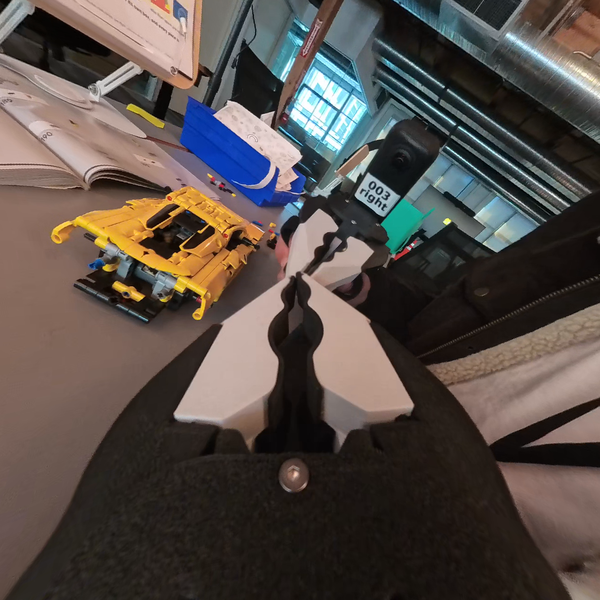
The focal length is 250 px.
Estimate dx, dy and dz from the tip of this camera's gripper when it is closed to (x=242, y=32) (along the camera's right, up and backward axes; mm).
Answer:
(-927, 4267, -3874)

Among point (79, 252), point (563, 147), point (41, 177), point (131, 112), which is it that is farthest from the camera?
point (563, 147)

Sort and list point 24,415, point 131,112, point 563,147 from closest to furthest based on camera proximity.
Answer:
point 24,415 → point 131,112 → point 563,147

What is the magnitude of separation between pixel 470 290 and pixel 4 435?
41.1 centimetres

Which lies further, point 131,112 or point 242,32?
point 242,32

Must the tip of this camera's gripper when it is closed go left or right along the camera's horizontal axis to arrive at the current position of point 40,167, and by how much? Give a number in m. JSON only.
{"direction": "left", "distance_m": 0.249}

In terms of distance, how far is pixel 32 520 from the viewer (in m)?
0.108

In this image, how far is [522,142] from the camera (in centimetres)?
407.2

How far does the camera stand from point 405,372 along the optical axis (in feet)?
0.251

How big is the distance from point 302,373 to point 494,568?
20.6 centimetres

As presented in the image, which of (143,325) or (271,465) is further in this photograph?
(143,325)

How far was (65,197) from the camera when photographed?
0.852 feet

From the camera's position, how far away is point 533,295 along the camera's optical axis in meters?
0.260

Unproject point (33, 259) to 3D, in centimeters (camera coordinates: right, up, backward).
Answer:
(-20.4, 3.1, -19.2)

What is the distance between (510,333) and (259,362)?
284mm

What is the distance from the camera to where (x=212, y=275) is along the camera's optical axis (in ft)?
0.742

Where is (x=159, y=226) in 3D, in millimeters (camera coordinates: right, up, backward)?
(-124, 66, -223)

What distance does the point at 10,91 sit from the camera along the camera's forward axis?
0.979 feet

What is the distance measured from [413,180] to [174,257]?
216 mm

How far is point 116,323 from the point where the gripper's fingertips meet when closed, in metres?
0.150

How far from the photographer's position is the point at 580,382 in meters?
0.197

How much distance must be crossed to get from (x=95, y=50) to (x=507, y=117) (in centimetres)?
555.5

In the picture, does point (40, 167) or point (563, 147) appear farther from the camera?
point (563, 147)

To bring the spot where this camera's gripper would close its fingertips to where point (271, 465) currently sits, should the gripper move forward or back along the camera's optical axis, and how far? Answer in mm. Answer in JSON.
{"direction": "back", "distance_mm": 102}

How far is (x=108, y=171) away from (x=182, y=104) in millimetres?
4589

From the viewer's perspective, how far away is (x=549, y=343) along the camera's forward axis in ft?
0.756

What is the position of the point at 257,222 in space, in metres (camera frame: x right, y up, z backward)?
(-0.088, 0.162, -0.526)
